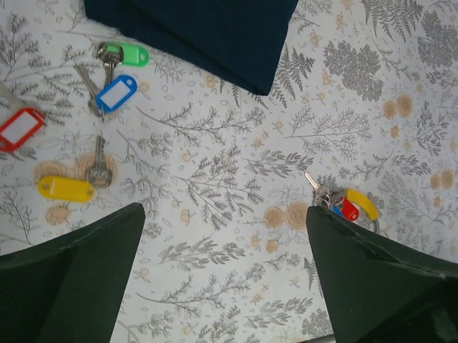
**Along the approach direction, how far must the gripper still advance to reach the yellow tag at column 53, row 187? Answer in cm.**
7.9

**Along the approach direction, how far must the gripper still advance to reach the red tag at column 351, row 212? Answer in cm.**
14.2

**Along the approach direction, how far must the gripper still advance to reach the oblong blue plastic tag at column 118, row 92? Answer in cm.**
16.8

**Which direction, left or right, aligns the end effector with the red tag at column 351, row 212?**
right

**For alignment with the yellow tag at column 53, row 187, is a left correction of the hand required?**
Yes.

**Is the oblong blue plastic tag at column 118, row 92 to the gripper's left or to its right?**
left

